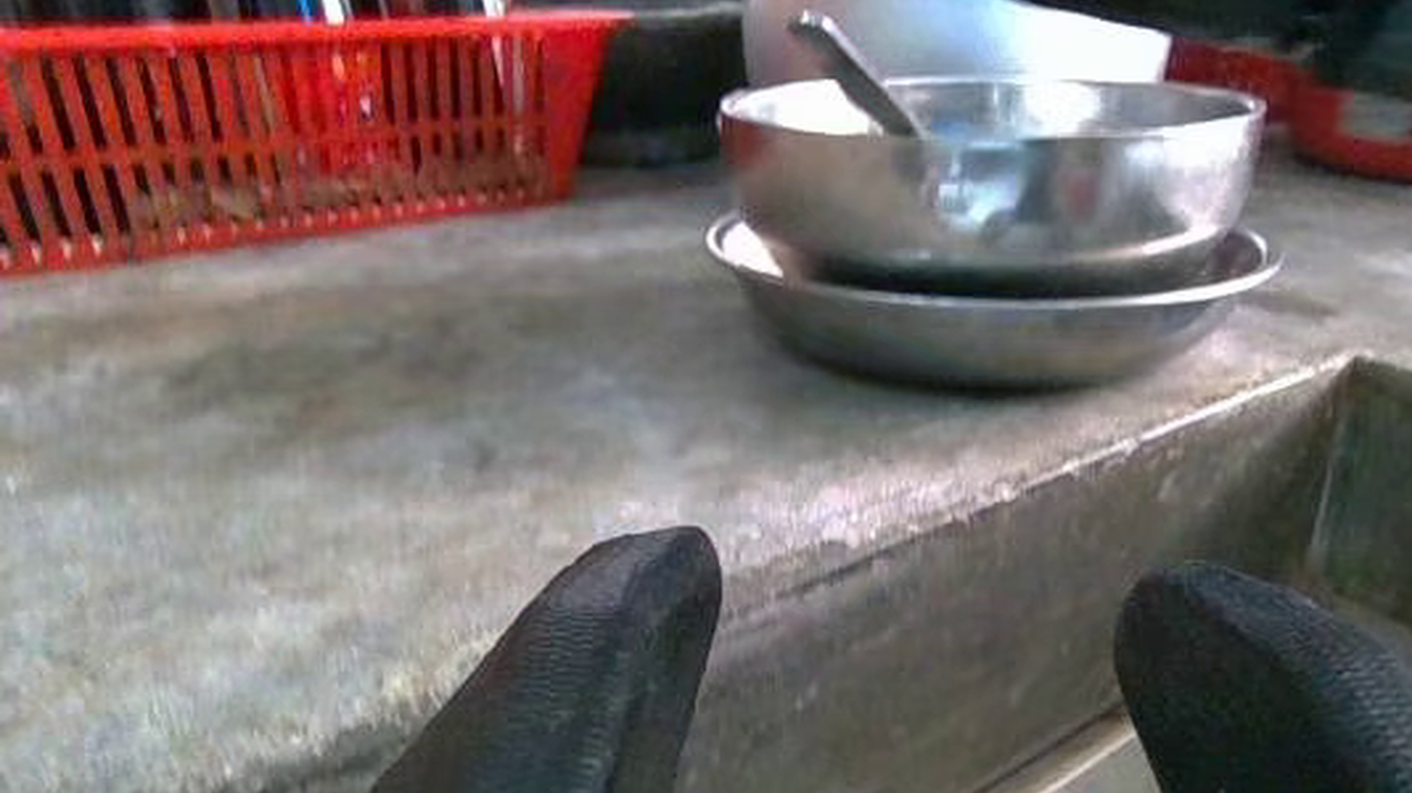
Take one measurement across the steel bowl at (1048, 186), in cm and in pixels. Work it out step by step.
Physical span ≈ 13.7 cm
Opposite edges: (731, 174), (1246, 195)
Span in the image = √((1246 - 731)² + (195 - 174)²) = 515 px
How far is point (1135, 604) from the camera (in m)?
0.106
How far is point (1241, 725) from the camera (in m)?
0.081
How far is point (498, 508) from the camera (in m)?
0.220
